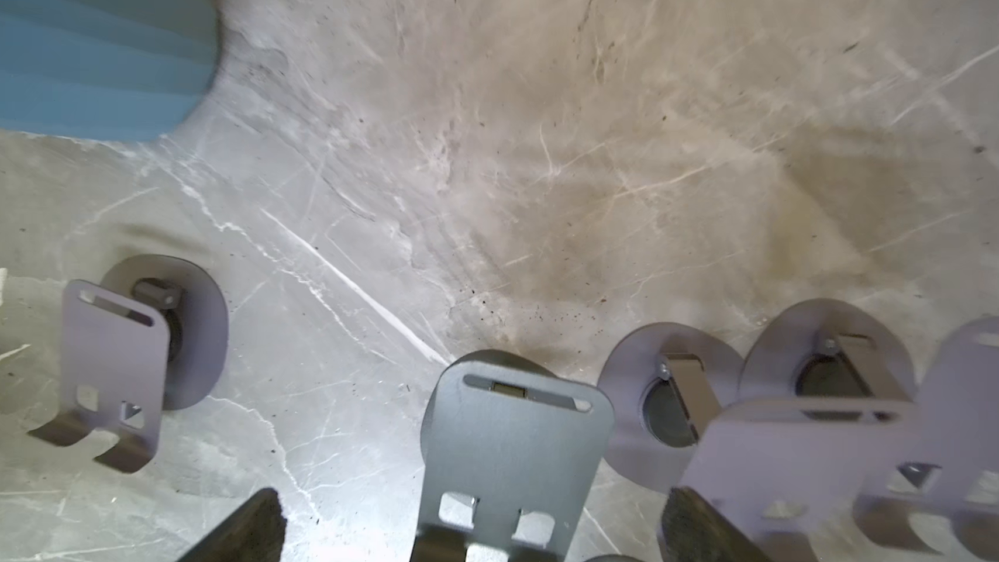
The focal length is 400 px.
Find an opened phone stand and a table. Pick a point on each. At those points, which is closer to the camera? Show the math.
Opened phone stand: pixel (513, 456), depth ≈ 13.7 cm
Table: pixel (561, 115), depth ≈ 21.2 cm
Compare the depths: 13.7 < 21.2
Closer to the camera: opened phone stand
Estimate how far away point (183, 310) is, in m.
0.228
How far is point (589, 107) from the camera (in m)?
0.211
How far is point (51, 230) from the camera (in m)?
0.232
